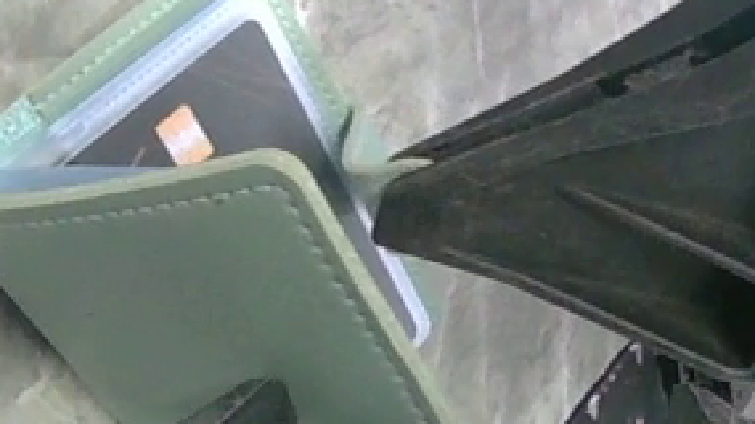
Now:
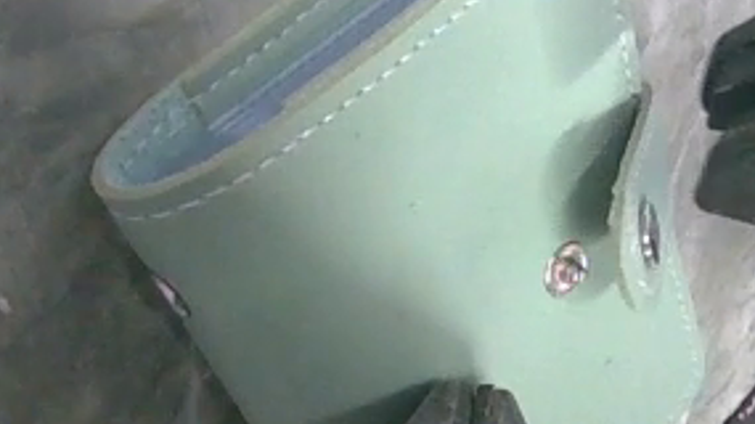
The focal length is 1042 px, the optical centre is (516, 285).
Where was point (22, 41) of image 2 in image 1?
[22, 52]
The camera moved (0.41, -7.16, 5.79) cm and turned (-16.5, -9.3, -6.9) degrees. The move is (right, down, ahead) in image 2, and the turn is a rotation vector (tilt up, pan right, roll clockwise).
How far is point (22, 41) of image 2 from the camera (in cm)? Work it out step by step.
In image 1: (22, 52)
Lens distortion: small
Corrected for the turn = (22, 52) rotated by (16.5, 9.3, 6.9) degrees = (222, -322)
Disparity in y = -322 − 41 = -363 px
Pixels from centre = -322 − 285 = -607 px
Depth = (focal length × move down − pixels from centre × move ahead) ÷ disparity = (1042 × (-7.16) − (-607) × 5.79) ÷ (-363) = (-7460.72 − (-3514.53)) ÷ (-363) = -3946.19 ÷ (-363) = 10.9 cm
